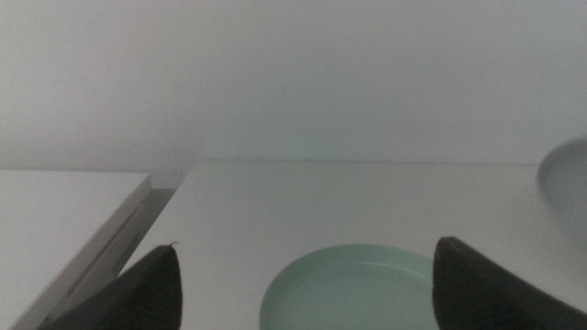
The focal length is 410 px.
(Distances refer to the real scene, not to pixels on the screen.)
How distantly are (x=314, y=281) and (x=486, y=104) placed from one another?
0.380m

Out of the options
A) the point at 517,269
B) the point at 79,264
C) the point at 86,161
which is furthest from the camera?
the point at 86,161

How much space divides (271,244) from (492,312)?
1.221 ft

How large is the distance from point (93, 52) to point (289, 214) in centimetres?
36.9

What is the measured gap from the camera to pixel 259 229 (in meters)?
0.477

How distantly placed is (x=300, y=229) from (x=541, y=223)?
0.917 feet

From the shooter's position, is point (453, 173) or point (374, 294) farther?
point (453, 173)

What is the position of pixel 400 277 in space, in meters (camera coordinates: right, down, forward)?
(0.102, 0.107, 0.395)

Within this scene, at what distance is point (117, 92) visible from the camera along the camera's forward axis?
2.036 ft

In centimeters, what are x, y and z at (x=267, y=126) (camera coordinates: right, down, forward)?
(-3.9, -5.8, 62.8)

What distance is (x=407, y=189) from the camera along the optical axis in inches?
22.10

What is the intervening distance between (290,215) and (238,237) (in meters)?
0.074

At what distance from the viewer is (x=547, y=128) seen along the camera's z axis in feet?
1.984

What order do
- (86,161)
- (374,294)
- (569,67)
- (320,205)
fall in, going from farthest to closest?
(86,161) > (569,67) > (320,205) > (374,294)

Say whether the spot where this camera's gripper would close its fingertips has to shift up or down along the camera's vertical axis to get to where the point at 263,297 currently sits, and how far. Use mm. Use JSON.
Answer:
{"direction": "down", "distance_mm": 83}

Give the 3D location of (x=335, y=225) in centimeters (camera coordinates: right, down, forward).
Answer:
(4.9, 7.0, 48.3)

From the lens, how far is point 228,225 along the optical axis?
1.587ft

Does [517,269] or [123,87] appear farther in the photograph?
[123,87]

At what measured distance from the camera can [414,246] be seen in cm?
44.4

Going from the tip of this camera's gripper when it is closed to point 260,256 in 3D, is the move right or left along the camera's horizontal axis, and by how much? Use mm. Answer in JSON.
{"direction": "left", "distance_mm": 37}

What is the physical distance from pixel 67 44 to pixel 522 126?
0.663 meters

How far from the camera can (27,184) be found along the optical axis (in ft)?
1.921

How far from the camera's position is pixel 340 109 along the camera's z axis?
1.997 ft

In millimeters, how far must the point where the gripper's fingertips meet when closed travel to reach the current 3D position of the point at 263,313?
246

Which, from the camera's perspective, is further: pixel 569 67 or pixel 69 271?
pixel 569 67

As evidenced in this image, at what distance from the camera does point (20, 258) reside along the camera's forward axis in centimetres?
43.0

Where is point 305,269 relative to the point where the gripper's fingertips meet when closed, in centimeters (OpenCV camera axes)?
(0.8, 6.9, 28.1)
